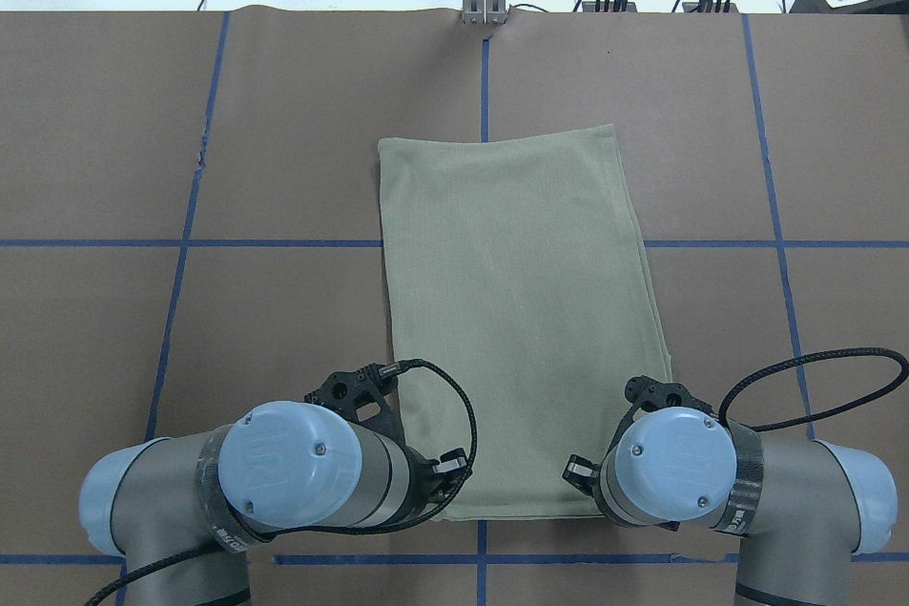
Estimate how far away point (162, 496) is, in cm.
43.4
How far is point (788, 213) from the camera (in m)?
0.925
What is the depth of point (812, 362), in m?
0.840
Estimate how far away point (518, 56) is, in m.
1.016
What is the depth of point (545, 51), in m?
1.021
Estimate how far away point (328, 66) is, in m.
0.999
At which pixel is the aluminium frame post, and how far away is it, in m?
(484, 2), 0.991 m
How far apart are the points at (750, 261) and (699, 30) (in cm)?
39.5
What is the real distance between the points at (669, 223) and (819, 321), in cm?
23.0
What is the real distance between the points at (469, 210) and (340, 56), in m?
0.342
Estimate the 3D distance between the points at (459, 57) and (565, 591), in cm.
76.5
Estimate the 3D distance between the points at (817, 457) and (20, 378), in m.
0.892
